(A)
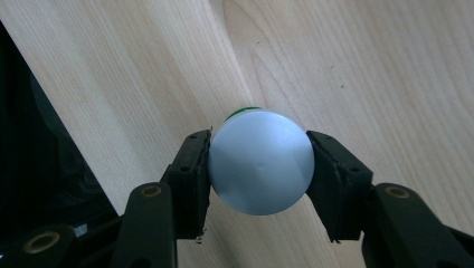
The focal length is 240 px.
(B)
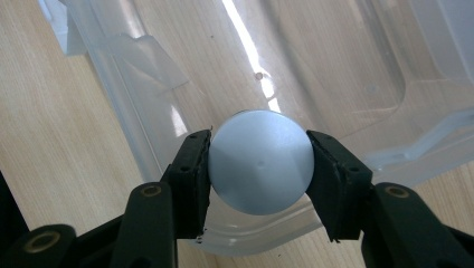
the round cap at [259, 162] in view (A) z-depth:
8.0 centimetres
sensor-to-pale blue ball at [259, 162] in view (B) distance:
8.2 centimetres
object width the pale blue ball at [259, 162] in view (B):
3.7 centimetres
